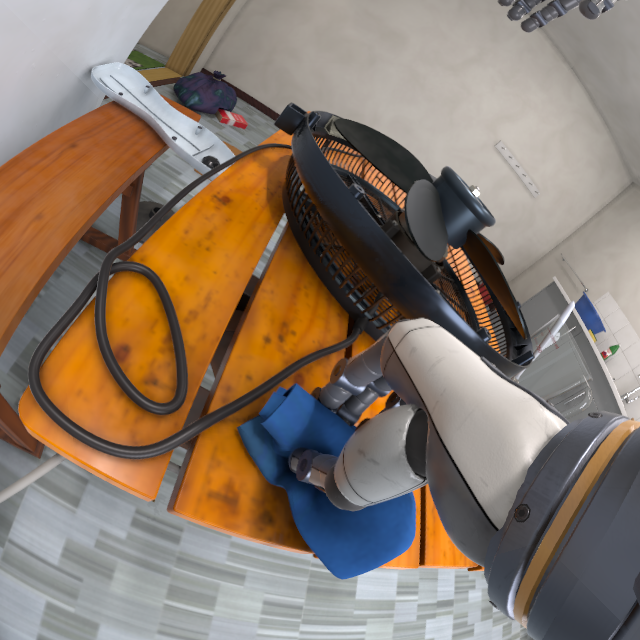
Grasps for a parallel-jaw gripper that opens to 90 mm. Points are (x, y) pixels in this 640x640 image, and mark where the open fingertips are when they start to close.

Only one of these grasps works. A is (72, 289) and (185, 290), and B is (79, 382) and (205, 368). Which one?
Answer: A

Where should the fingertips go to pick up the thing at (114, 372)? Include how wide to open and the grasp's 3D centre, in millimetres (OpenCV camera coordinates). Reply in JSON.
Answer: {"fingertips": [[82, 330], [191, 335]], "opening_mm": 67, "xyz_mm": [-103, 8, 167]}

